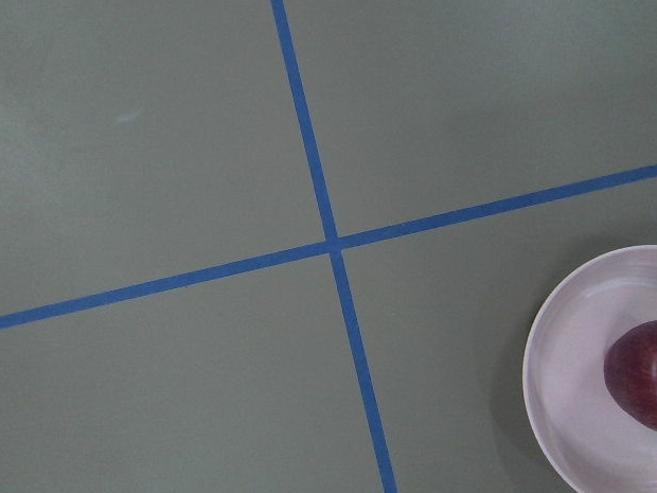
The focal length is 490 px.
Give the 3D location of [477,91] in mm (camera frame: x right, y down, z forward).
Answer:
(120, -125, 400)

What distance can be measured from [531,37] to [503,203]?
0.139m

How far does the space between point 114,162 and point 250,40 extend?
0.148 m

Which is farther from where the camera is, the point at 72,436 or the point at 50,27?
the point at 50,27

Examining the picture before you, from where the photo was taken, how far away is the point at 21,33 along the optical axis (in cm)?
40.5

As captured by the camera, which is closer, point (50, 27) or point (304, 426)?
point (304, 426)

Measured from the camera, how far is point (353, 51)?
40.3cm

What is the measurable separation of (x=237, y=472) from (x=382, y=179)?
0.251 m

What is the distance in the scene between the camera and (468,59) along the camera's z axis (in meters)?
0.402

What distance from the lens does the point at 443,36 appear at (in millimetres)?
404

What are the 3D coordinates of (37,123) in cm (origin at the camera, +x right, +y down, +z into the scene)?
(-23.6, -10.0, 39.7)

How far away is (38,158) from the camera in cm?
39.5

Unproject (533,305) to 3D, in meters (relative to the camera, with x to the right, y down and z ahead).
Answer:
(0.159, 0.046, 0.384)

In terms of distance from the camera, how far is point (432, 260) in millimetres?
387

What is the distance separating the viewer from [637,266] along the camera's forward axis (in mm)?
372

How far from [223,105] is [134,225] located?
11.9 cm

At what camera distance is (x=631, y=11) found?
1.329 ft

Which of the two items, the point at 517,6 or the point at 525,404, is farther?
the point at 517,6

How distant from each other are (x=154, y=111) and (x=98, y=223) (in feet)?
0.328

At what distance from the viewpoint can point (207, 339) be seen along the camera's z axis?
0.382 m

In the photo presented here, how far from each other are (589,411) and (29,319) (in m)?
0.436
